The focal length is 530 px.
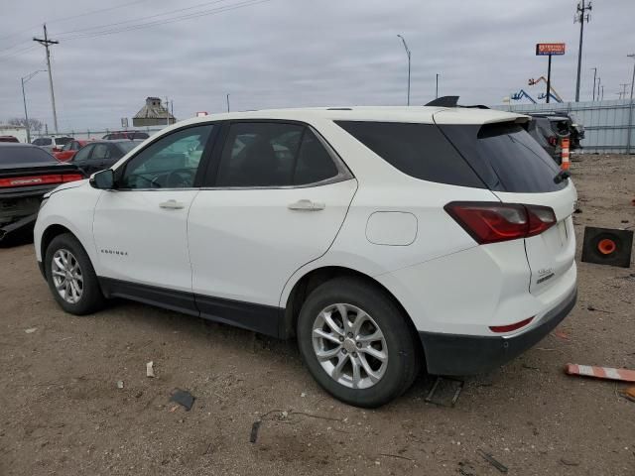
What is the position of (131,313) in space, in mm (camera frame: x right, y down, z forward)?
(-1721, 702, 4941)

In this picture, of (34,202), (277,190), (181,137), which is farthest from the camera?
(34,202)

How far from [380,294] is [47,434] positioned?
2068 mm

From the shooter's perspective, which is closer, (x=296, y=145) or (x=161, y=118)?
(x=296, y=145)

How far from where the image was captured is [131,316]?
4867mm

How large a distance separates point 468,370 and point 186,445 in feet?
5.21

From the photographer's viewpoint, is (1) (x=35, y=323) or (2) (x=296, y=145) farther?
(1) (x=35, y=323)

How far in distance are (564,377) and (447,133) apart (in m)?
1.88

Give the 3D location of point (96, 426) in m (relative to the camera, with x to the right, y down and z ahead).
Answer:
(-1.29, 1.11, 3.12)

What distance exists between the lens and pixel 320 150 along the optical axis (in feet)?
10.7

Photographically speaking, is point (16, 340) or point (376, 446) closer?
point (376, 446)

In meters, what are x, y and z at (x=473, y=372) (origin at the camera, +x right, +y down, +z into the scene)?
(0.83, 0.72, 2.84)

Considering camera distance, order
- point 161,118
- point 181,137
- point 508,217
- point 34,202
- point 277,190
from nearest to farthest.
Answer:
point 508,217
point 277,190
point 181,137
point 34,202
point 161,118

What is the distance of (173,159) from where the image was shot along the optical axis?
4152mm

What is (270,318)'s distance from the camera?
347 cm

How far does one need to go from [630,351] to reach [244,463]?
9.54 ft

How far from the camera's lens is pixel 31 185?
26.4 feet

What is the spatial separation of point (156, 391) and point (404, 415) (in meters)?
1.62

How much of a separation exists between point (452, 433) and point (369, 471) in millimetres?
578

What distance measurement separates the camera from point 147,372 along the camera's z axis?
3789 millimetres

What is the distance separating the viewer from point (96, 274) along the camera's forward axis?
182 inches

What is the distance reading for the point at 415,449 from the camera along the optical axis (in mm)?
2840

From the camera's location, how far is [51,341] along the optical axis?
14.3ft
